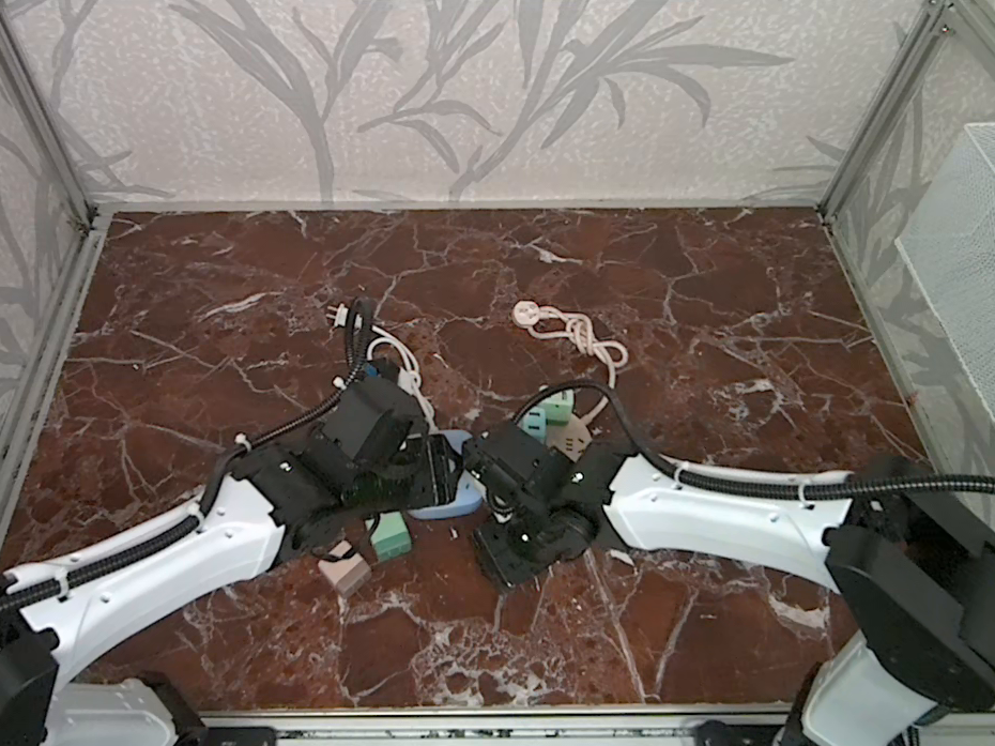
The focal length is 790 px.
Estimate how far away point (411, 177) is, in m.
1.246
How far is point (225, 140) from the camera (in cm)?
118.5
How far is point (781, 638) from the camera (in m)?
0.836
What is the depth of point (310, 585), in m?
0.871
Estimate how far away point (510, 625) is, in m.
0.843
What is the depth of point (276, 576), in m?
0.878
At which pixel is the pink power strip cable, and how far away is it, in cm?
(545, 323), 109.4 cm
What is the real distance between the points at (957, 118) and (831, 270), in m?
0.261
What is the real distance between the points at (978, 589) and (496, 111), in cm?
83.9
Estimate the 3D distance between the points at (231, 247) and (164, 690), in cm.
66.5
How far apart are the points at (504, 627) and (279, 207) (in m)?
0.718
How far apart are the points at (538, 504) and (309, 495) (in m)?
0.207
